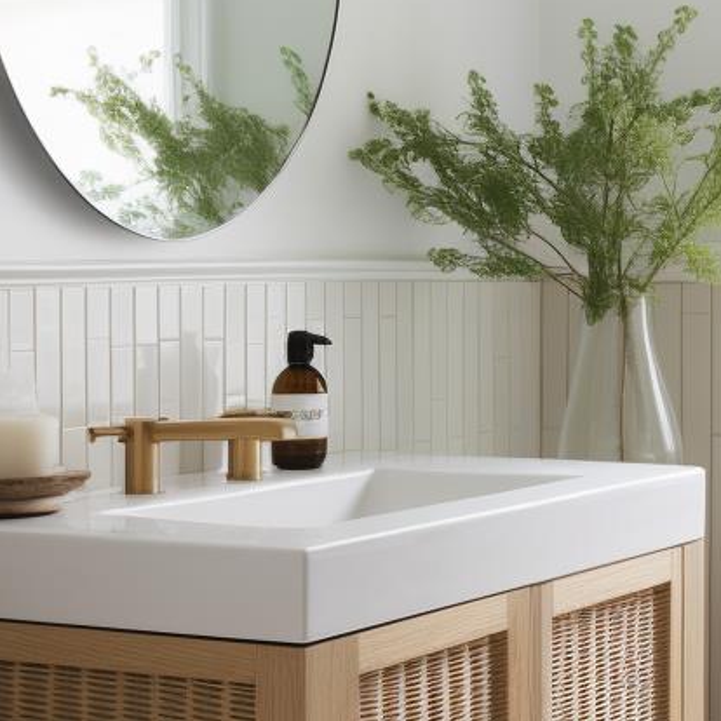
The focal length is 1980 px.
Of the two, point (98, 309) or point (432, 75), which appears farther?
point (432, 75)

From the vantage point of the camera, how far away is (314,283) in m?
2.43

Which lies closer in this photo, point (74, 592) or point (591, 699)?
point (74, 592)

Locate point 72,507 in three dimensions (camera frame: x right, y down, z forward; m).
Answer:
(-0.26, 0.13, 1.86)

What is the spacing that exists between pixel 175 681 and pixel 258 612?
0.33 ft

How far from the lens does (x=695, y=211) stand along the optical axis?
2553 millimetres

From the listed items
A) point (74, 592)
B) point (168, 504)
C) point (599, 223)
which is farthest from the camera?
point (599, 223)

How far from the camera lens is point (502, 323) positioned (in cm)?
291

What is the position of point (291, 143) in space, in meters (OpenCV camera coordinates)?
(-0.08, -0.25, 2.32)

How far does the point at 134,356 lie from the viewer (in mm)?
2123

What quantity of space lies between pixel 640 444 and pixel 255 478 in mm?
666

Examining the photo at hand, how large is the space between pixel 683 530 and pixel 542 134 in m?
0.66

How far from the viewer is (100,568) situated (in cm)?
162

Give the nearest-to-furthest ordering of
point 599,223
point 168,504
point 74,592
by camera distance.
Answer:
1. point 74,592
2. point 168,504
3. point 599,223

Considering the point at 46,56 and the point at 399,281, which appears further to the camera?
the point at 399,281

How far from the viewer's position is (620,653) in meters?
2.10

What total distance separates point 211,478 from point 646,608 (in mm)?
494

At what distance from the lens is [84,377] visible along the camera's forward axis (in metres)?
2.05

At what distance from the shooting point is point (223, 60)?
2202 millimetres

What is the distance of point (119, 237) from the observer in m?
2.10

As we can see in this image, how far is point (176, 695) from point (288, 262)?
0.87 m

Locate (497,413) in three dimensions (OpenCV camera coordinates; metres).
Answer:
(0.20, 0.08, 2.89)

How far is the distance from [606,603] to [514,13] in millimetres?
1176
